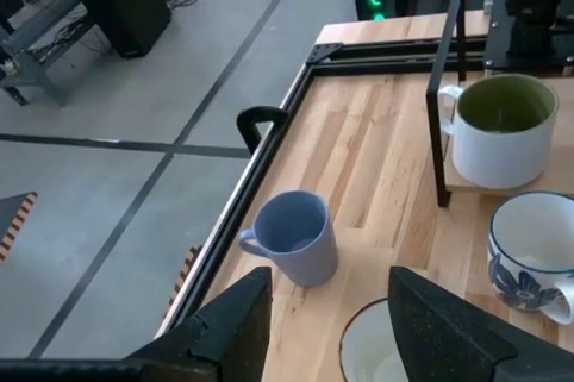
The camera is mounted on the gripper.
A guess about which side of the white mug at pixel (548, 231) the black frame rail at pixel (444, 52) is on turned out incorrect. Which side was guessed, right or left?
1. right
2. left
1
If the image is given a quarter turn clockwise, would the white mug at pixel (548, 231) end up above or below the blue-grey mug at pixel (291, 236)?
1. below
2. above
1
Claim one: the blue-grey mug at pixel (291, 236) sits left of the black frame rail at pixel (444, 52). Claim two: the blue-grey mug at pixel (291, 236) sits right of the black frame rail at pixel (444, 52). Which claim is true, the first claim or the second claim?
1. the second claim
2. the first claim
2
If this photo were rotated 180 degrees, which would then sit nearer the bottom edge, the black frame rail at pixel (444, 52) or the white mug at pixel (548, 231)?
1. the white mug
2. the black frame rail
2
